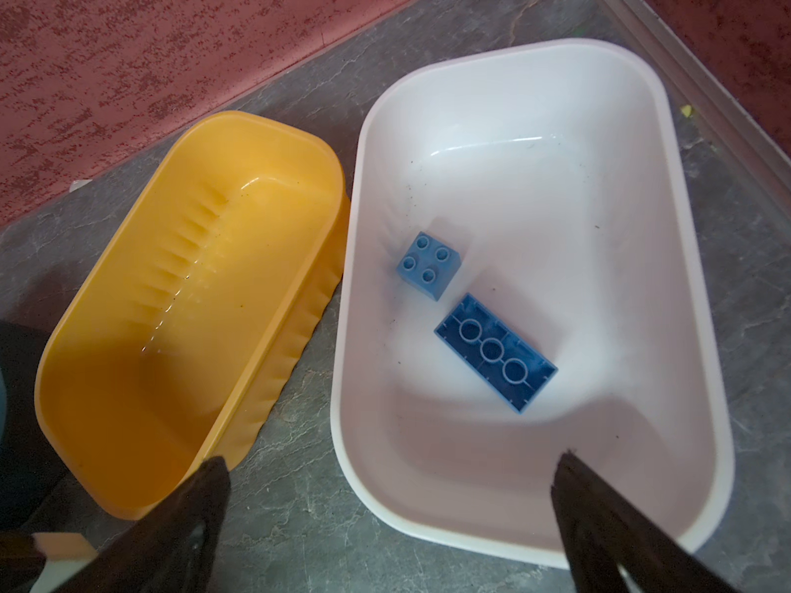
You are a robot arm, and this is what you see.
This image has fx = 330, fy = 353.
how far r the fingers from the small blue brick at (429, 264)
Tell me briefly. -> About 5.7 in.
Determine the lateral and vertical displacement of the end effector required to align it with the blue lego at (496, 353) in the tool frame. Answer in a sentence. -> In the gripper frame, pointing the fingers straight at the blue lego at (496, 353) calls for a shift of 2.6 in to the right and 1.2 in down.
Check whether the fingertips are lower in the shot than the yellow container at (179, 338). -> Yes.
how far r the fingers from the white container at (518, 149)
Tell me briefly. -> About 9.1 in.
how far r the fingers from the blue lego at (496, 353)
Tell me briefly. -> About 4.7 in.
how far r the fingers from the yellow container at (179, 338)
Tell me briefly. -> About 10.2 in.
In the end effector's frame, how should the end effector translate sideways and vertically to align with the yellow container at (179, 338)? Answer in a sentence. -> The gripper should go 6.8 in to the left and 3.0 in down.
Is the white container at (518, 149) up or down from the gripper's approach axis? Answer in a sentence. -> For pointing at the white container at (518, 149), the required vertical shift in the gripper frame is up.
